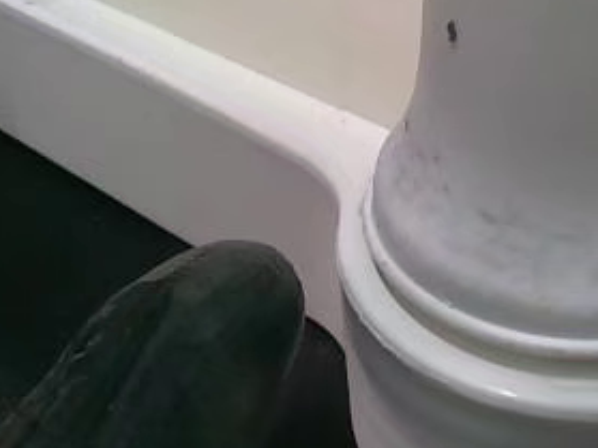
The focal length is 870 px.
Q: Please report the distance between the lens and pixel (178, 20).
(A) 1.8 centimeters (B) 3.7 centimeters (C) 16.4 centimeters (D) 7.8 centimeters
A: (C)
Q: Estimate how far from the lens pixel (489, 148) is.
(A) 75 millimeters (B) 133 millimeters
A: (A)
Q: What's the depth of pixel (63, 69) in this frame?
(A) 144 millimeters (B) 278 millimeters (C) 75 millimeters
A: (A)
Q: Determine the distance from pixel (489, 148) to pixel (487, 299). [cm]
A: 1.4 centimeters
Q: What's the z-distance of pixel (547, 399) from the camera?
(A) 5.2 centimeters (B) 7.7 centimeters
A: (B)
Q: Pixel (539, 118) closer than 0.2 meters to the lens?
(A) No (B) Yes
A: (B)
